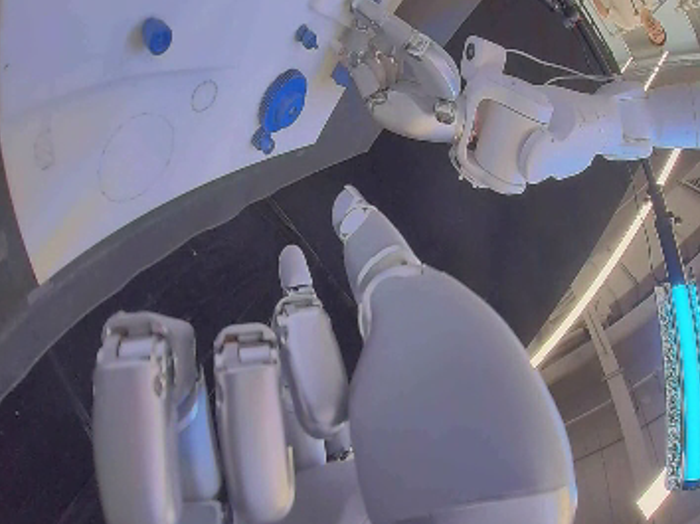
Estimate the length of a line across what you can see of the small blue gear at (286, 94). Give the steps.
True size ≈ 5.9 cm
Edges: (268, 131), (298, 71)
Apparent size = √((298 − 268)² + (131 − 71)²) = 67 px
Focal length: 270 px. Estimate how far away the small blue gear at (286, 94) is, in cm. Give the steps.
Depth = focal length × true size ÷ apparent size = 270 × 5.9 ÷ 67 = 23.8 cm
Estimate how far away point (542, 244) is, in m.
1.076
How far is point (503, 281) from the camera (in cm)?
112.7
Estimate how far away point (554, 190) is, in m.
1.006
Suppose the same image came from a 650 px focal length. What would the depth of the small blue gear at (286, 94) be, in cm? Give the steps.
Depth = focal length × true size ÷ apparent size = 650 × 5.9 ÷ 67 = 57.2 cm
